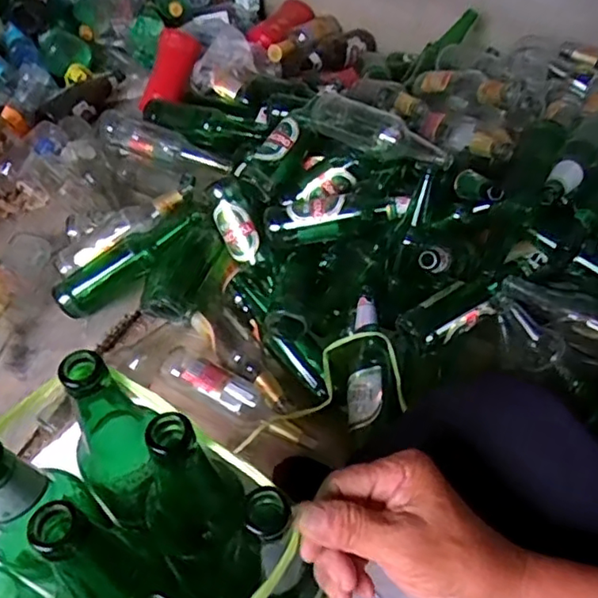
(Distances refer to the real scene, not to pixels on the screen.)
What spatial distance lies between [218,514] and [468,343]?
2.183 ft

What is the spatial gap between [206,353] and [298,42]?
2.425 feet

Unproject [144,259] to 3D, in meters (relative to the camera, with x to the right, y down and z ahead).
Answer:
(-0.242, -0.062, 0.946)

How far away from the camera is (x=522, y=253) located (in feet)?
2.926

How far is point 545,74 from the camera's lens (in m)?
1.052

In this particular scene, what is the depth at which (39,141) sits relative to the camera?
1189 mm

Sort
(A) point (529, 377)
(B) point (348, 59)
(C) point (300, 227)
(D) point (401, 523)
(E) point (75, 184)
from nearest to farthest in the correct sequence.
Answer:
(D) point (401, 523) < (A) point (529, 377) < (C) point (300, 227) < (E) point (75, 184) < (B) point (348, 59)

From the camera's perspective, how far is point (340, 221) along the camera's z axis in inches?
36.58

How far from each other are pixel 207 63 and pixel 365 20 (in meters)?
0.528

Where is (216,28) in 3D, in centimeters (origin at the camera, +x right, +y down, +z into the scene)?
(-17.7, -58.4, 130.0)

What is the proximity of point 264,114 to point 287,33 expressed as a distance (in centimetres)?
32.6

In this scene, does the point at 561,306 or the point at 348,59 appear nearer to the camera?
the point at 561,306

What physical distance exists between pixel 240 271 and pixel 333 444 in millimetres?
316

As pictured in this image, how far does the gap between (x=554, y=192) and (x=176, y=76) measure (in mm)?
901

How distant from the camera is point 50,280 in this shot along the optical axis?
3.236ft

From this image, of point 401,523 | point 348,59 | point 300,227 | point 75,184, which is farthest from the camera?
point 348,59

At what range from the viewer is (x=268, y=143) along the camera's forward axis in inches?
38.56

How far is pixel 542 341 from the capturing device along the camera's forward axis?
0.809 metres

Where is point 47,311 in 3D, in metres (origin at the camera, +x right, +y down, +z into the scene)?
(-0.403, 0.021, 0.969)

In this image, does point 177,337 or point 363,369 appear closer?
point 363,369

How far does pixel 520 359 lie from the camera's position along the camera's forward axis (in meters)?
0.801

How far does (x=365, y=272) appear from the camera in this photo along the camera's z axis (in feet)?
3.200

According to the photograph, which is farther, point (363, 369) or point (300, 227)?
point (300, 227)
